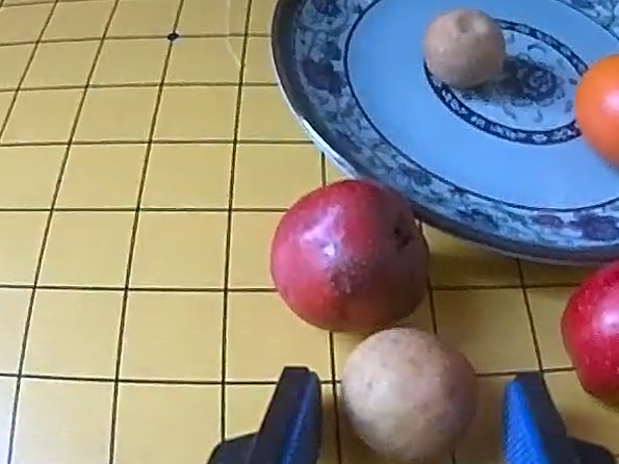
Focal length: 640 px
**Question:** If a vertical line swept across the image from left to right, which would it hit last: the dark red fruit at <345, 255> or the small brown fruit at <462, 45>?
A) the dark red fruit
B) the small brown fruit
**Answer:** B

**Question:** Would the small brown fruit at <462, 45> be in the half of this photo touching the neighbouring image if the neighbour went on the right?
A) no
B) yes
**Answer:** B

**Question:** A robot must reject the incorrect claim about distance to the camera. Which does it reject: the small brown fruit at <462, 45> is nearer or the tan round fruit at <409, 398> is nearer?
A) the small brown fruit is nearer
B) the tan round fruit is nearer
**Answer:** A

**Question:** If a hook dragged the tan round fruit at <409, 398> horizontally until it reached the nearer side edge of the picture, would it move left or right?
A) left
B) right
**Answer:** B

**Question:** If the tan round fruit at <409, 398> gets towed away from the middle of the image, which side goes last, left or right?
A) right
B) left
**Answer:** B

